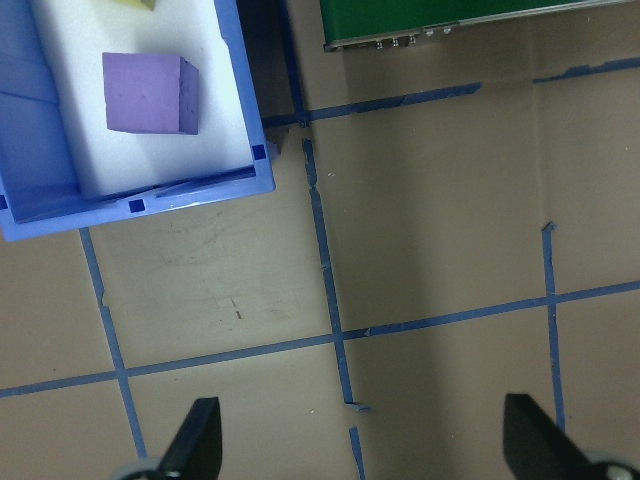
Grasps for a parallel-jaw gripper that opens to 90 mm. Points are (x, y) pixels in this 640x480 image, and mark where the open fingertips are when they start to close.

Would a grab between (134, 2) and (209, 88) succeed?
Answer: No

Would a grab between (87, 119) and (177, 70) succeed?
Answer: No

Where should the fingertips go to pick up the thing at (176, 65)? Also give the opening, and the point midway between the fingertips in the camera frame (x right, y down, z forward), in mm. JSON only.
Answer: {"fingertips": [[151, 46], [157, 146]], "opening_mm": 83, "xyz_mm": [-146, -123, 397]}

